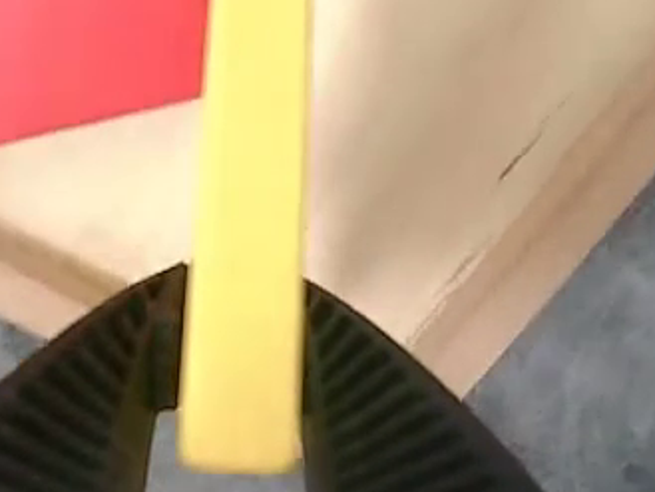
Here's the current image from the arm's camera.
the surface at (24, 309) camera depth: 154 millimetres.
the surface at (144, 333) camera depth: 109 millimetres.
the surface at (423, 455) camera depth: 95 millimetres.
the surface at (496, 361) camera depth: 175 millimetres.
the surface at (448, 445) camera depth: 97 millimetres.
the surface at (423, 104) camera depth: 146 millimetres.
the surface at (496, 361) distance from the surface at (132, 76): 88 millimetres.
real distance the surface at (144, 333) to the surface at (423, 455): 36 millimetres.
